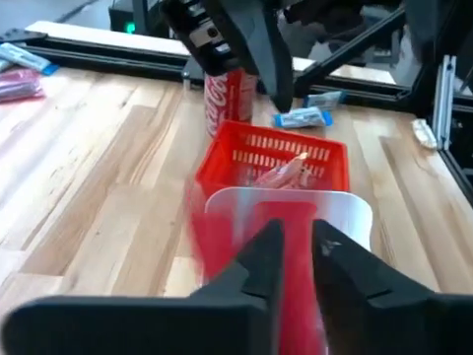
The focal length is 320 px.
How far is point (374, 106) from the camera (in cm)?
57.9
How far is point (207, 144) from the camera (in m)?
0.44
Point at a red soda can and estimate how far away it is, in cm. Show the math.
Position in the image: (231, 88)
Endpoints: (204, 102), (252, 102)
Size in pixels = 252 − 204 = 48 px
Actual size ≈ 6.2 cm
Depth = focal length × actual size / size in pixels = 320 × 6.2 / 48 = 41.3 cm
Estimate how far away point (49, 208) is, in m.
0.33
